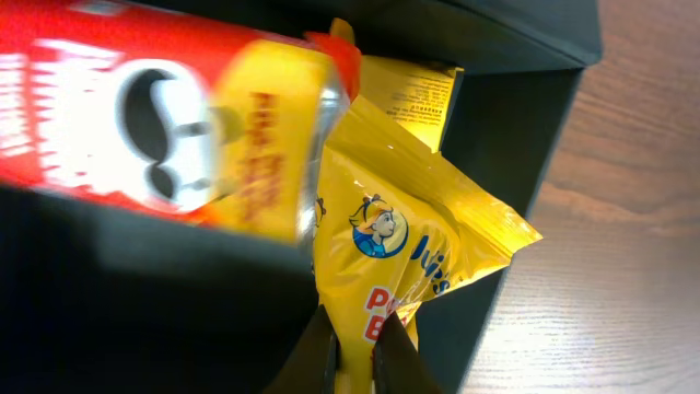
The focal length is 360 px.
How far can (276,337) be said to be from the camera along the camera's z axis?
8.23 inches

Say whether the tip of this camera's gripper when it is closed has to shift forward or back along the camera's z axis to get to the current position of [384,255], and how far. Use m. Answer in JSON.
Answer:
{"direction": "back", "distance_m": 0.018}

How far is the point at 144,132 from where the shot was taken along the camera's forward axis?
10.6cm

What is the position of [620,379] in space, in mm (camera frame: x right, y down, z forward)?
(275, 186, 360)

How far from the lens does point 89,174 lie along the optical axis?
10.9 centimetres

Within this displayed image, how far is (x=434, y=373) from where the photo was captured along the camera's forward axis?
0.594 feet

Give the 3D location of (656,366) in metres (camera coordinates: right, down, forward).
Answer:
(0.325, 0.180, 0.376)

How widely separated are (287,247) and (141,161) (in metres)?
0.105

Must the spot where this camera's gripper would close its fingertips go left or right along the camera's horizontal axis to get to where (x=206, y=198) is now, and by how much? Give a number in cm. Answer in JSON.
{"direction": "left", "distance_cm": 4.8}

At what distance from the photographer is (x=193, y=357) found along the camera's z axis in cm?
17.7

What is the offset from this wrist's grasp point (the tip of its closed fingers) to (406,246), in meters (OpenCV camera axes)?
(0.013, -0.023, -0.017)

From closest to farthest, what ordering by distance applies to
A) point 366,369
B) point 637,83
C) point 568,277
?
point 366,369 → point 637,83 → point 568,277

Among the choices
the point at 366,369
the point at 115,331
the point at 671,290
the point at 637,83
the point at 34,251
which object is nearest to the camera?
the point at 366,369

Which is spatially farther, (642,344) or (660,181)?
(642,344)

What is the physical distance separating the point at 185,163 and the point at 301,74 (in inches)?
1.83

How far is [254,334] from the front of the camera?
0.207 meters

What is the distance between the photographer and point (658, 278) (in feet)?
1.095

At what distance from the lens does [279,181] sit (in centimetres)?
12.1

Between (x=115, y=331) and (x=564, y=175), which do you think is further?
(x=564, y=175)

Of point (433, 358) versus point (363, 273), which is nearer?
point (363, 273)

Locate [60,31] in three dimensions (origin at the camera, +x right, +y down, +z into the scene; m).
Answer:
(-0.078, -0.045, 0.094)

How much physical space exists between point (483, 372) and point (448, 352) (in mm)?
149

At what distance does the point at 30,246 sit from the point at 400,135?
17.1 centimetres

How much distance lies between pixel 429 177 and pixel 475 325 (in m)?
0.103

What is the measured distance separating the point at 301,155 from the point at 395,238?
5.3cm

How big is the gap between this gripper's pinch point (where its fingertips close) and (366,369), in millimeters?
20

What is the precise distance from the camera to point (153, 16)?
0.104 meters
